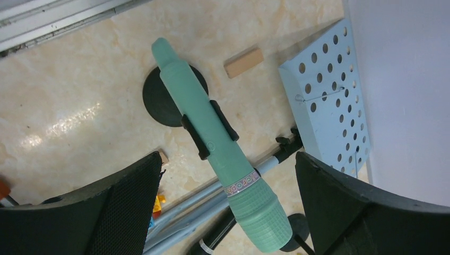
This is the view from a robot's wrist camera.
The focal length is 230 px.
> What's the horizontal offset of the mint-green microphone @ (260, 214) from the tool tip in this view (millimetres)?
right 27mm
